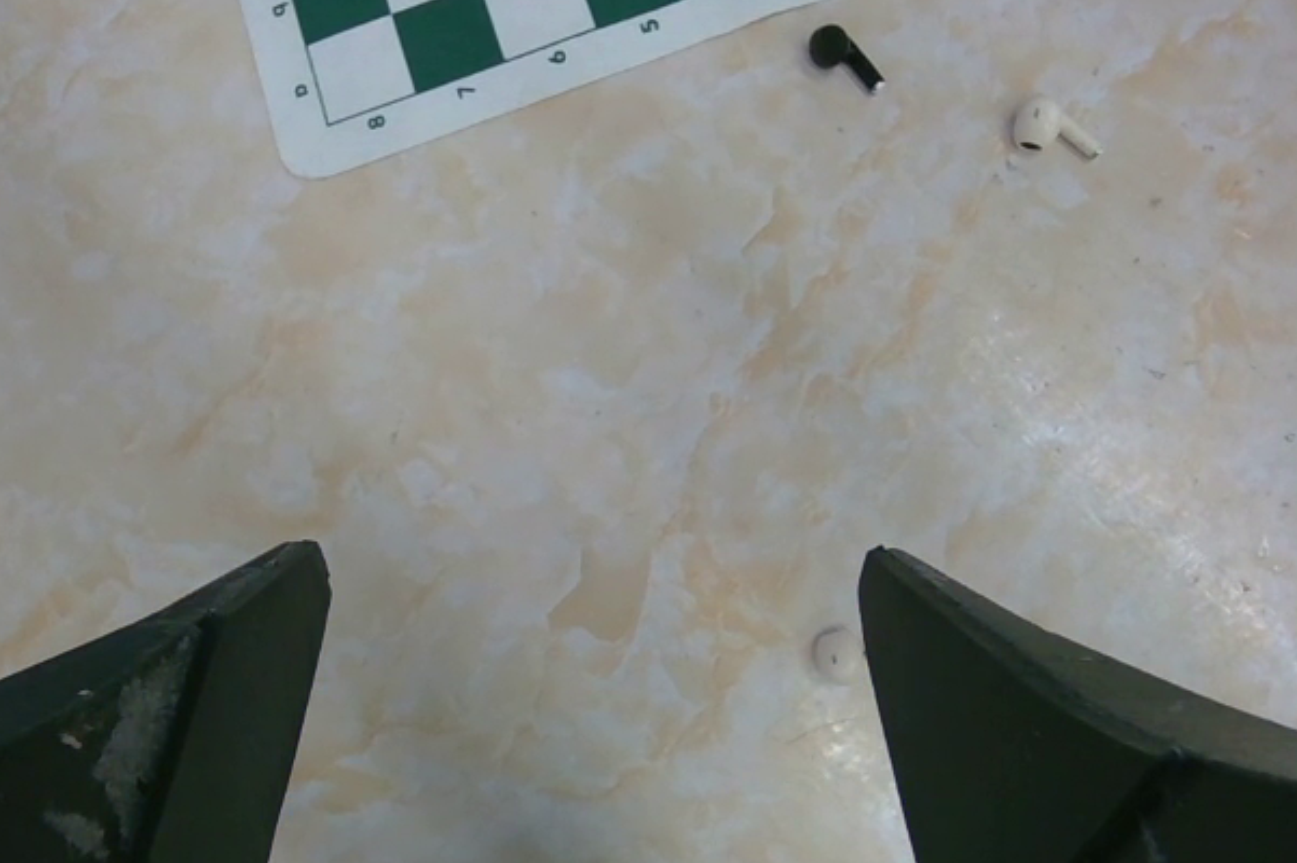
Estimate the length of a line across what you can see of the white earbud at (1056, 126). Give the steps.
Actual size: about 2.6 cm
Opposite edges: (1014, 120), (1084, 130)
Size in pixels = sqrt((1084 - 1014)^2 + (130 - 120)^2) = 71 px
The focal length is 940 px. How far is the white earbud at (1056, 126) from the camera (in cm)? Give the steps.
Depth = focal length * actual size / size in pixels = 940 * 2.6 / 71 = 34.4 cm
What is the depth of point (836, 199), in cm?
33.7
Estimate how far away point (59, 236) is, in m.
0.375
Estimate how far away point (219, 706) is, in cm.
10.8
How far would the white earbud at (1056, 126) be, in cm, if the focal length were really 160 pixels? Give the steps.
Depth = focal length * actual size / size in pixels = 160 * 2.6 / 71 = 5.9 cm
